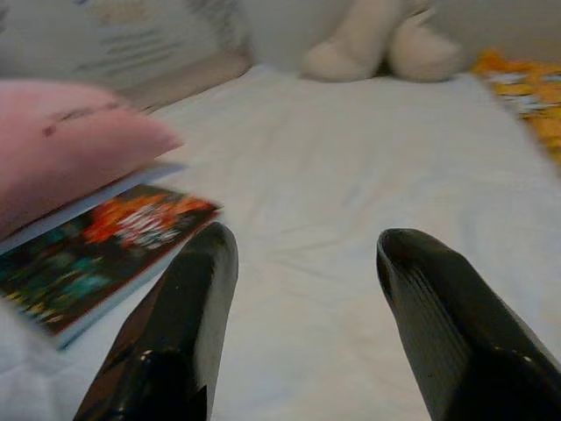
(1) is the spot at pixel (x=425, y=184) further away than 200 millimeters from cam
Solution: Yes.
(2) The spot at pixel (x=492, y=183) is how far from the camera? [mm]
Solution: 464
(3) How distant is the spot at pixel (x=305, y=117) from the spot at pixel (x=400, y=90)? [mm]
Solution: 286
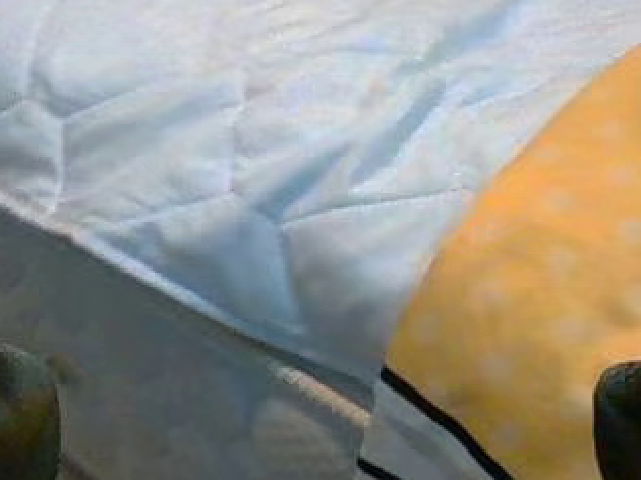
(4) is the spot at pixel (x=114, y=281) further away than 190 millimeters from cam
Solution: Yes.
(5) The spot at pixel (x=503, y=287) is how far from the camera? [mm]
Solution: 291
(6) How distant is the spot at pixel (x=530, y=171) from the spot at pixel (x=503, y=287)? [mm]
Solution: 63
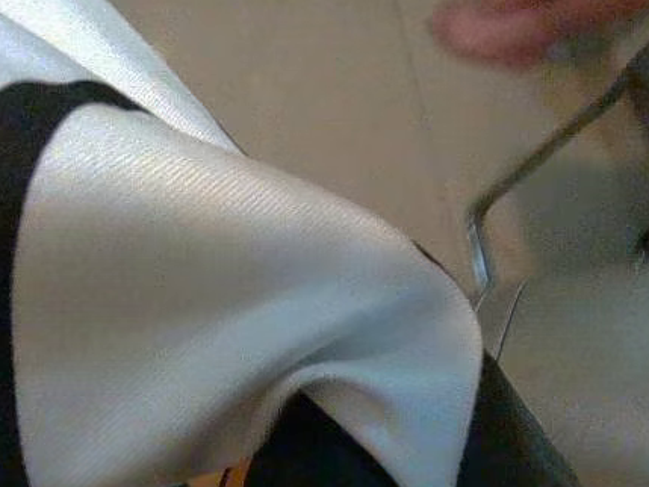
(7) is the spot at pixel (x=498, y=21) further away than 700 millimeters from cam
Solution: Yes.
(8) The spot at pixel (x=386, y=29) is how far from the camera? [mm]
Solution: 981
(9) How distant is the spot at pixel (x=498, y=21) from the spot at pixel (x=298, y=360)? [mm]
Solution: 1045
